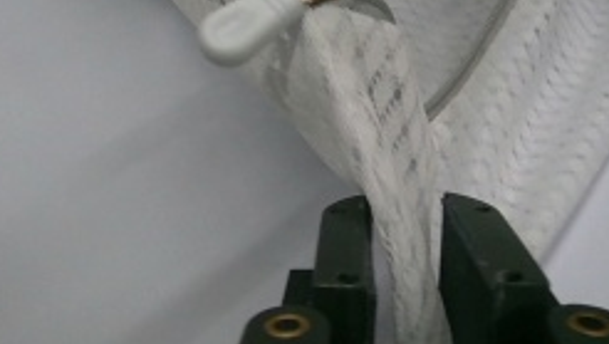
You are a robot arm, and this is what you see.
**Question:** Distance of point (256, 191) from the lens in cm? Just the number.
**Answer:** 14.3

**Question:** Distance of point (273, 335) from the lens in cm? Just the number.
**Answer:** 6.7

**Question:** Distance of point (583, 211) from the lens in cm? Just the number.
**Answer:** 15.4

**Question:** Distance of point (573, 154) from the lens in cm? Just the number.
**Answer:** 15.0

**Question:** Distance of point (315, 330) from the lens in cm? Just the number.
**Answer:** 6.7

